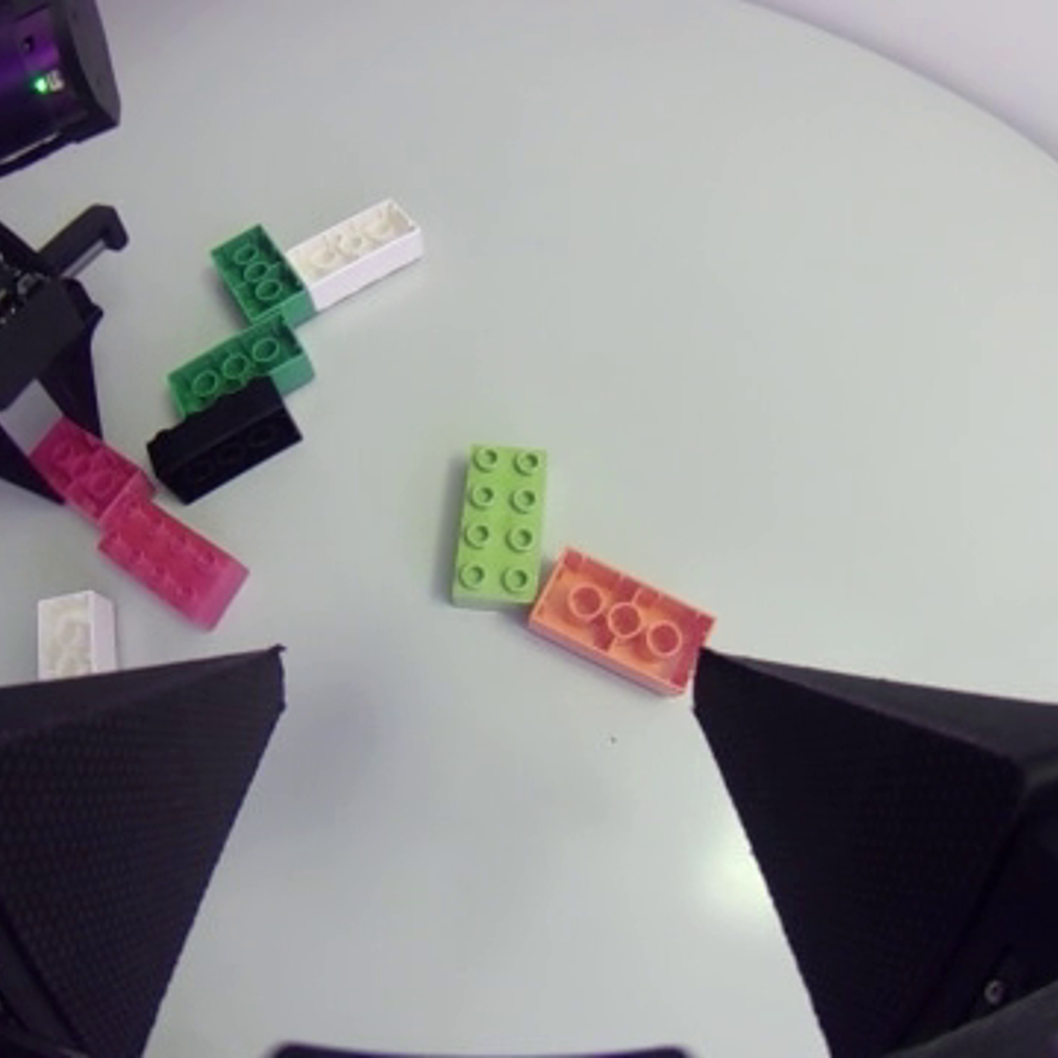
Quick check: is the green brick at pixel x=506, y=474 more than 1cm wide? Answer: yes
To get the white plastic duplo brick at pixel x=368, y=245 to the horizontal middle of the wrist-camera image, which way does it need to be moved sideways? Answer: right
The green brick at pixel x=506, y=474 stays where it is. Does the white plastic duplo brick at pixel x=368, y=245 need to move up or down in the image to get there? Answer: down
